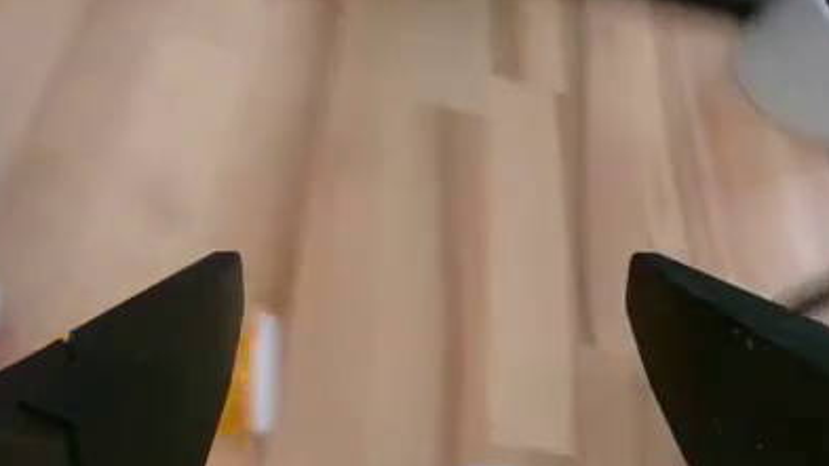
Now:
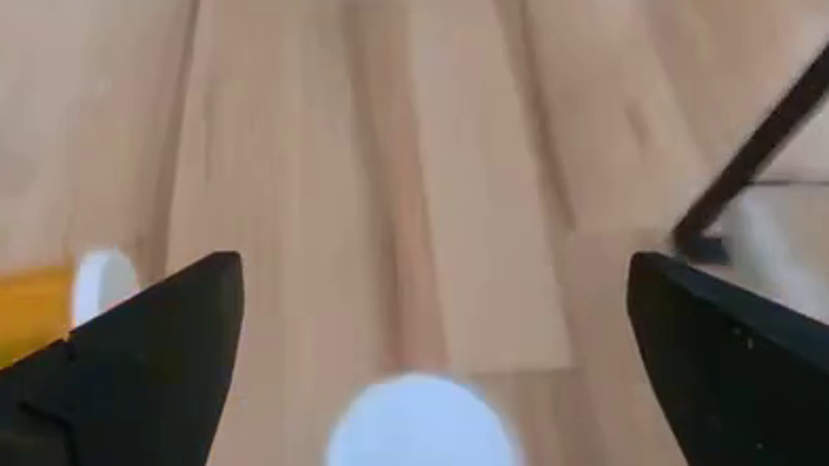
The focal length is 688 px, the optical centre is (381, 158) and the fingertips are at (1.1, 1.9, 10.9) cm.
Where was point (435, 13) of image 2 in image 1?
[511, 134]
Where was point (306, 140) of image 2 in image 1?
[400, 234]
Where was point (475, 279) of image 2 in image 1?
[514, 376]
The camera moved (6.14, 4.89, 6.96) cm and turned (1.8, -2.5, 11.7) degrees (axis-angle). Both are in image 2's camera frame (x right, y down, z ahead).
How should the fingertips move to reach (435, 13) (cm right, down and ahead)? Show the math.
Same point in image 1: (511, 134)
Lens distortion: small
With the camera's turn undone = (511, 134) rotated by (-1.8, 2.5, -11.7) degrees = (537, 126)
Parallax in y = 126 - 13 = 113 px
Pixels from centre = 126 - 158 = -32 px
Depth = (focal length · move down - pixels from centre · move ahead) / parallax = (688 · 4.89 - (-32) · 6.96) / 113 = (3364.32 - (-222.72)) / 113 = 3587.04 / 113 = 31.7 cm
Right of the camera = (x - centre x) · depth / focal length = (435 - 381) · 31.7 / 688 = 2.5 cm
Down from the camera = (y - centre y) · depth / focal length = (13 - 158) · 31.7 / 688 = -6.7 cm
From the fingertips = (right, down, depth) - fingertips = (2.5, -6.7, 31.7) - (1.1, 1.9, 10.9) = (1.4, -8.6, 20.8) cm
Would the fingertips close on that exact spot? no
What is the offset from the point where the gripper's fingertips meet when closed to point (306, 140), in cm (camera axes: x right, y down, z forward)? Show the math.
Same point in image 1: (400, 234)
Lens distortion: small
With the camera's turn undone = (400, 234) rotated by (-1.8, 2.5, -11.7) degrees = (447, 248)
Parallax in x = 447 - 306 = 141 px
Pixels from centre = 447 - 381 = 66 px
Depth = (focal length · move right - pixels from centre · move ahead) / parallax = (688 · 6.14 - 66 · 6.96) / 141 = (4224.32 - 459.36) / 141 = 3764.96 / 141 = 26.7 cm
Right of the camera = (x - centre x) · depth / focal length = (306 - 381) · 26.7 / 688 = -2.9 cm
Down from the camera = (y - centre y) · depth / focal length = (140 - 158) · 26.7 / 688 = -0.7 cm
From the fingertips = (right, down, depth) - fingertips = (-2.9, -0.7, 26.7) - (1.1, 1.9, 10.9) = (-4.0, -2.6, 15.8) cm
Would the fingertips close on that exact spot? no
